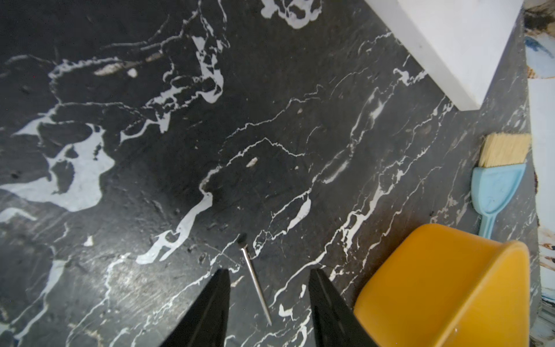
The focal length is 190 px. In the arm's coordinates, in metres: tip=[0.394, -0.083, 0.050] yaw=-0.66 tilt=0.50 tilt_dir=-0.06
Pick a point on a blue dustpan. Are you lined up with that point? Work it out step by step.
Blue dustpan: pixel (496, 182)
Spot straight below the gripper: (247, 238)
Offset right in the image ≈ 0.321 m
Offset up in the image ≈ 0.004 m
Image right, in the arm's axes = (cos(yaw), sin(yaw)) = (cos(-0.66), sin(-0.66)) = (0.790, -0.613)
Image up, in the arm's axes = (-sin(yaw), cos(yaw)) = (0.613, 0.790)
Move = offset right · image right + offset up · image up = 0.321 · (0.790, -0.613) + 0.004 · (0.613, 0.790) = (0.256, -0.194) m
Goal = tip + move = (0.394, -0.083) + (0.256, -0.194) = (0.650, -0.277) m
Length of the move = √(0.256² + (-0.194)²) = 0.321 m
Lined up (within 0.02 m)? 0.321 ≥ 0.02, so no
